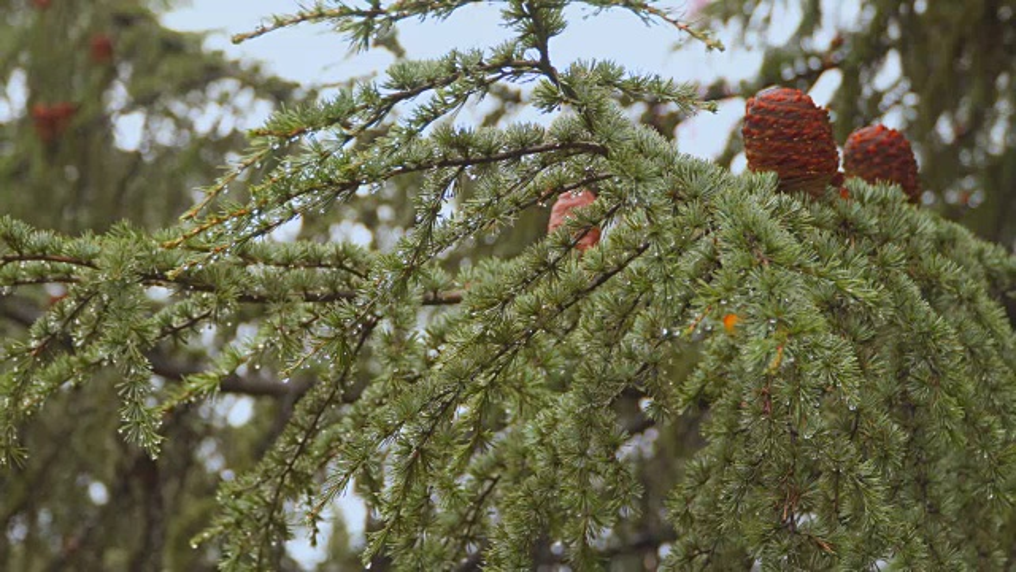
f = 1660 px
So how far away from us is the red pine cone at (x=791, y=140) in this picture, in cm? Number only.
116.4
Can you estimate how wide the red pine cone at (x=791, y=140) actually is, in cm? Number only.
6.8
